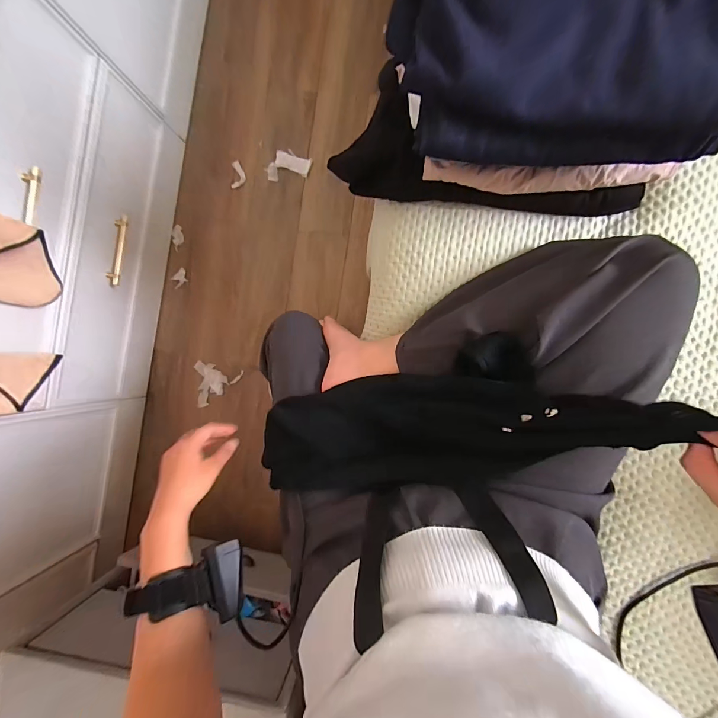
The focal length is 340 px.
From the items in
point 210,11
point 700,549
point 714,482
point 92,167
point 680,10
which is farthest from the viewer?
point 210,11

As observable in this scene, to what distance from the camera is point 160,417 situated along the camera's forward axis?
100.8cm

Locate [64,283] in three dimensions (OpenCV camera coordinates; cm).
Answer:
(-62.2, -15.9, 72.3)

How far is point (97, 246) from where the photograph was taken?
786 mm

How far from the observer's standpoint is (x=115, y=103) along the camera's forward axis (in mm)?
785

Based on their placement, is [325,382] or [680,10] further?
[325,382]

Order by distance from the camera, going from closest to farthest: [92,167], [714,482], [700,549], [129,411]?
[714,482] → [700,549] → [92,167] → [129,411]

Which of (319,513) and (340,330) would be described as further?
(340,330)

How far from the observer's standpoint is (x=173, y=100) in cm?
95.2

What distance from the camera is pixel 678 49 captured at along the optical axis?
0.288 m

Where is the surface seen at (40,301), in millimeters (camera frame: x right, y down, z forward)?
(-623, -112, 670)

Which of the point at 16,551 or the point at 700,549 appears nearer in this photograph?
the point at 700,549

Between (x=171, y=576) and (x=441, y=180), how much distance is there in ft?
1.717

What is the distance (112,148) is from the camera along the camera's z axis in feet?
2.602

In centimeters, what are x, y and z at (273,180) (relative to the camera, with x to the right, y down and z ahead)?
(-24.9, -51.8, 99.7)

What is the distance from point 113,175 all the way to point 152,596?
903mm

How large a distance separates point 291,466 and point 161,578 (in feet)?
0.564

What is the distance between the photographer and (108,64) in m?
0.758

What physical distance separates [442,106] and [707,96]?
215 mm

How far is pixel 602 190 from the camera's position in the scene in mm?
421

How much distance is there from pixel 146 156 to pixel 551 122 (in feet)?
3.186

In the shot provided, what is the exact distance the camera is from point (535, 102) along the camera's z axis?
315 millimetres

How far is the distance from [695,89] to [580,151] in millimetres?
85
